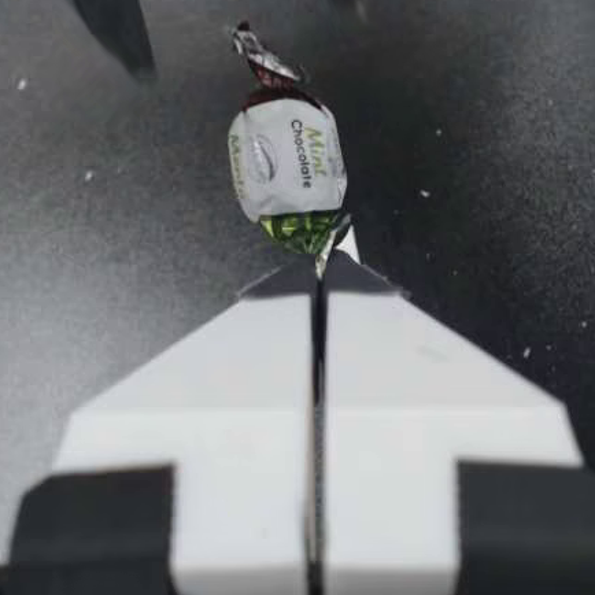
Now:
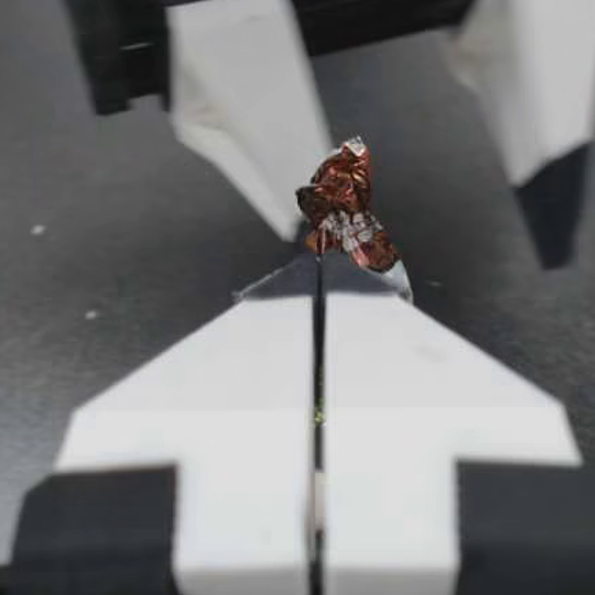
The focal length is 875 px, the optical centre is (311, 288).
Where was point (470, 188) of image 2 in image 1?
[474, 23]
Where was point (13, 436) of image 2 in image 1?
[25, 303]
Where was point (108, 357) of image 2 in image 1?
[111, 219]
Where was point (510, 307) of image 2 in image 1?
[515, 154]
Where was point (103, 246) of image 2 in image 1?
[93, 100]
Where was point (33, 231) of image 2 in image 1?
[18, 86]
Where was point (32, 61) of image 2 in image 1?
out of view
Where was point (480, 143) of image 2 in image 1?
out of view
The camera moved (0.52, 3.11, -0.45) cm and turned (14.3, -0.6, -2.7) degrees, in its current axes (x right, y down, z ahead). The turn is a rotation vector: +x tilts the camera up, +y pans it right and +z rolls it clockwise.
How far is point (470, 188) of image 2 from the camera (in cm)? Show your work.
Same point in image 1: (474, 23)
Lens distortion: small
Corrected for the turn = (474, 23) rotated by (-14.3, 0.6, 2.7) degrees = (483, 256)
Disparity in y = 256 − 188 = 68 px
Pixels from centre = 256 − 288 = -32 px
Depth = (focal length × move down − pixels from centre × move ahead) / disparity = (875 × 3.11 − (-32) × (-0.45)) / 68 = (2721.25 − 14.4) / 68 = 2706.85 / 68 = 39.8 cm
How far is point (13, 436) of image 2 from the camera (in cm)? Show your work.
Same point in image 1: (25, 303)
Lens distortion: small
Corrected for the turn = (25, 303) rotated by (-14.3, 0.6, 2.7) degrees = (20, 513)
Disparity in y = 513 − 436 = 77 px
Pixels from centre = 513 − 288 = 225 px
Depth = (focal length × move down − pixels from centre × move ahead) / disparity = (875 × 3.11 − 225 × (-0.45)) / 77 = (2721.25 − (-101.25)) / 77 = 2822.5 / 77 = 36.7 cm
